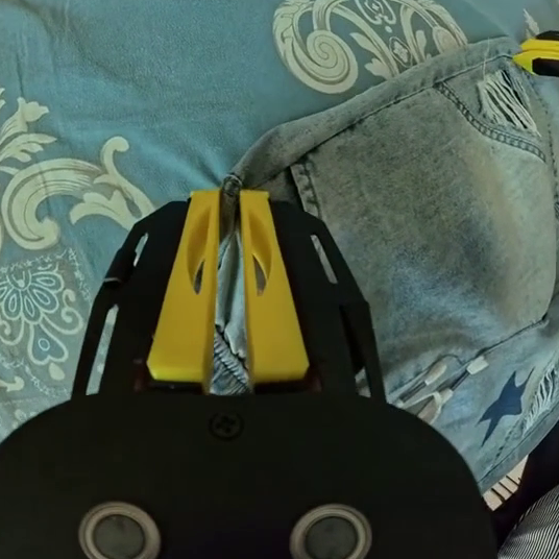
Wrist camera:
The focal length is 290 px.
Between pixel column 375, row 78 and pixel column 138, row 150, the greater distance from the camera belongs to pixel column 375, row 78.
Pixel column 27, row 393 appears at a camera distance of 209 mm.
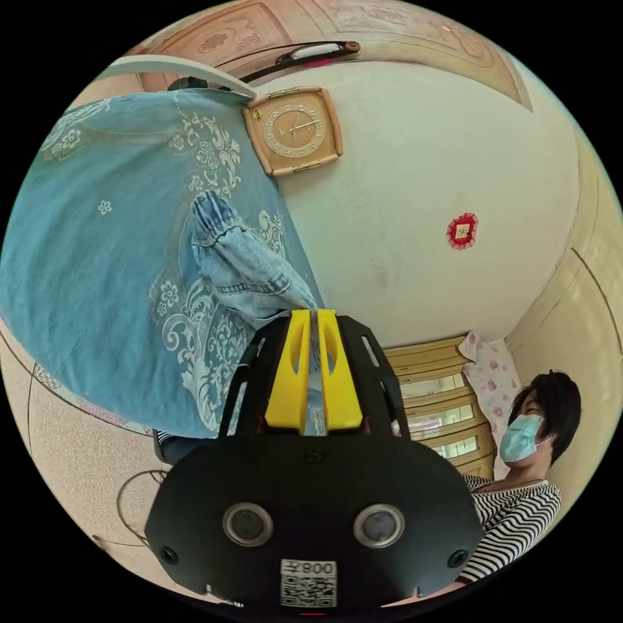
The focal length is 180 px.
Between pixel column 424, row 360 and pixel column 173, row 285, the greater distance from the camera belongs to pixel column 424, row 360.
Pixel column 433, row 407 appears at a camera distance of 1830 mm.
